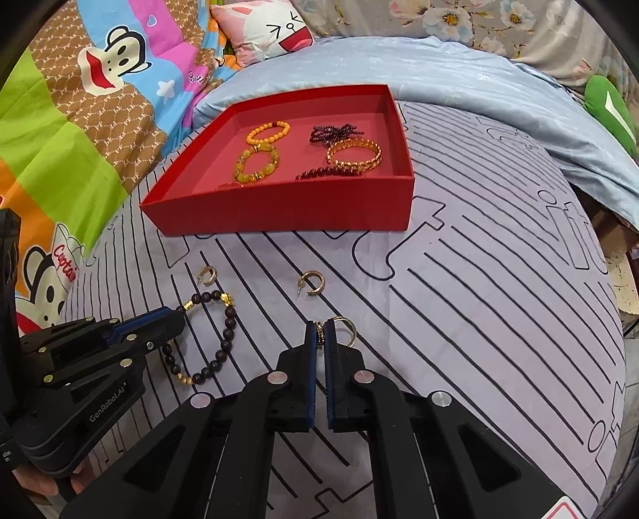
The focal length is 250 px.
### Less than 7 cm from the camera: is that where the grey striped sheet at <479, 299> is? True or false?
False.

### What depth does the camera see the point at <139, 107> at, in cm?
That's 30.7 cm.

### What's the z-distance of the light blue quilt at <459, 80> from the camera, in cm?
Its depth is about 32.5 cm.

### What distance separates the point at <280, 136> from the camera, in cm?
The depth is 29.7 cm.

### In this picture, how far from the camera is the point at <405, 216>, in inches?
That's 6.5 in.

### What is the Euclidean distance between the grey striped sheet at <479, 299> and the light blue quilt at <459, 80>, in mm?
469 mm or so.

